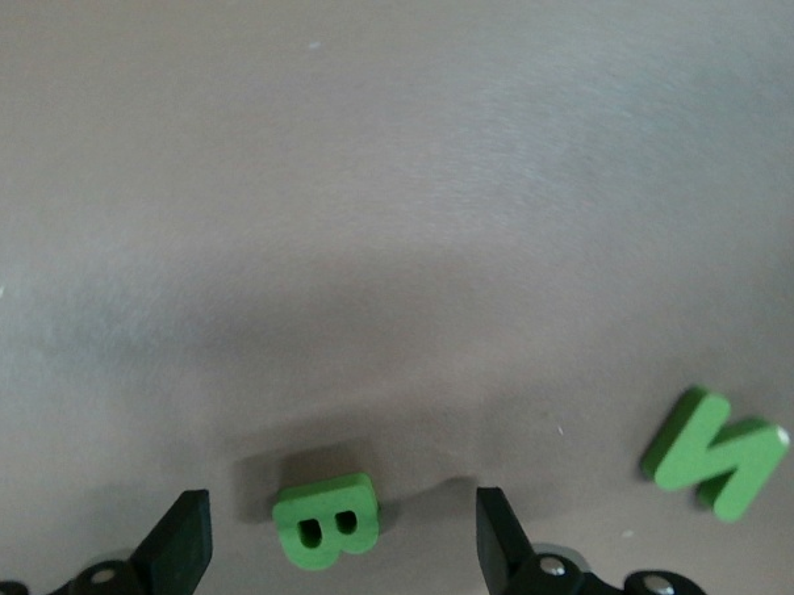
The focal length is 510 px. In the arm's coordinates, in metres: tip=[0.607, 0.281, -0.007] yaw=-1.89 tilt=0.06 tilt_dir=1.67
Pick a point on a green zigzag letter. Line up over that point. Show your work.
Green zigzag letter: pixel (731, 459)
Spot straight below the gripper: (342, 502)
Offset right in the image ≈ 0.116 m
Offset up in the image ≈ 0.019 m
Image right, in the arm's axes = (cos(yaw), sin(yaw)) = (cos(-1.89), sin(-1.89)) = (-0.314, -0.949)
Image up, in the arm's axes = (-sin(yaw), cos(yaw)) = (0.949, -0.314)
Move = offset right * image right + offset up * image up = 0.116 * (-0.314, -0.949) + 0.019 * (0.949, -0.314) = (-0.018, -0.116) m
Goal = tip + move = (0.607, 0.281) + (-0.018, -0.116) = (0.589, 0.165) m
Distance to move = sqrt((-0.018)^2 + (-0.116)^2) = 0.117 m
Lined up to begin with (within 0.02 m)? 0.117 >= 0.02, so no
